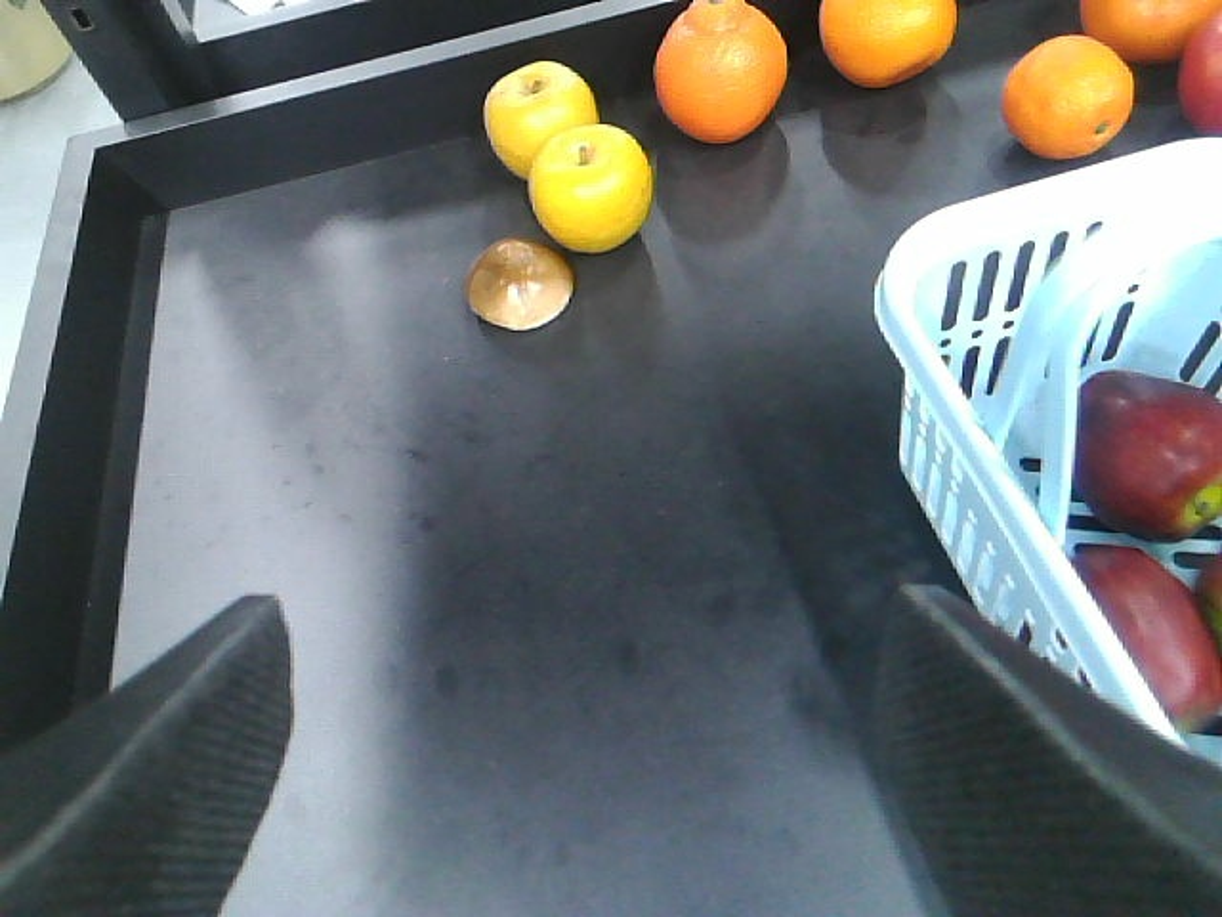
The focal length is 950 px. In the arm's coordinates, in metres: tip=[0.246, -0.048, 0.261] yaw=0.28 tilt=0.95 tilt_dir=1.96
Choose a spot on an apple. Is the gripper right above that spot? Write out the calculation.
Apple: at (1148, 463)
Going straight down, the gripper lands at: (690, 915)
Offset right in the image ≈ 0.217 m
Offset up in the image ≈ 0.173 m
Image right, in the arm's axes = (cos(yaw), sin(yaw)) = (cos(0.28), sin(0.28)) = (0.961, 0.276)
Image up, in the arm's axes = (-sin(yaw), cos(yaw)) = (-0.276, 0.961)
Move = offset right × image right + offset up × image up = 0.217 × (0.961, 0.276) + 0.173 × (-0.276, 0.961) = (0.161, 0.226) m
Target = tip + move = (0.246, -0.048) + (0.161, 0.226) = (0.407, 0.178) m
Length of the move = √(0.161² + 0.226²) = 0.277 m
Lined up (within 0.02 m)? 0.277 ≥ 0.02, so no
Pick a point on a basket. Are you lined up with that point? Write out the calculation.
Basket: at (1117, 243)
Going straight down, the gripper lands at: (690, 915)
Offset right in the image ≈ 0.145 m
Offset up in the image ≈ 0.158 m
Image right, in the arm's axes = (cos(yaw), sin(yaw)) = (cos(0.28), sin(0.28)) = (0.961, 0.276)
Image up, in the arm's axes = (-sin(yaw), cos(yaw)) = (-0.276, 0.961)
Move = offset right × image right + offset up × image up = 0.145 × (0.961, 0.276) + 0.158 × (-0.276, 0.961) = (0.096, 0.192) m
Target = tip + move = (0.246, -0.048) + (0.096, 0.192) = (0.342, 0.144) m
Length of the move = √(0.096² + 0.192²) = 0.215 m
Lined up (within 0.02 m)? 0.215 ≥ 0.02, so no
